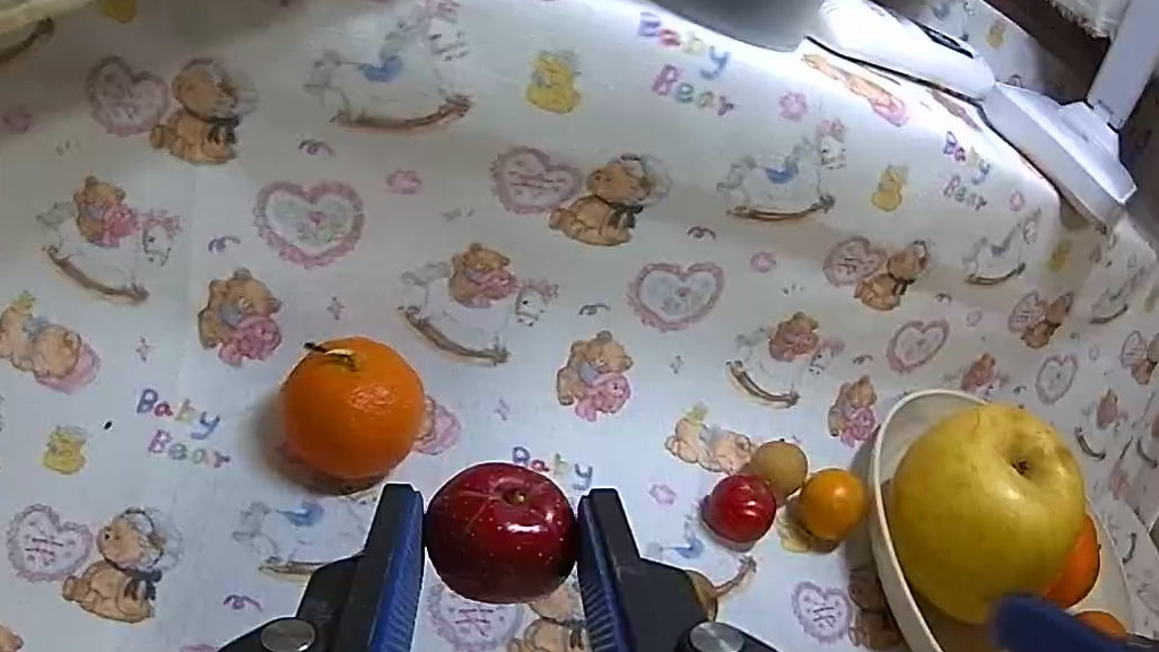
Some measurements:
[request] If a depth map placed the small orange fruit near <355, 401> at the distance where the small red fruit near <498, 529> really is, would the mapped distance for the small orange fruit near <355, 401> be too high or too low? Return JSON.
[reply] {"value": "too low"}
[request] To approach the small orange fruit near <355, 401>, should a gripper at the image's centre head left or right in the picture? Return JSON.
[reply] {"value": "left"}
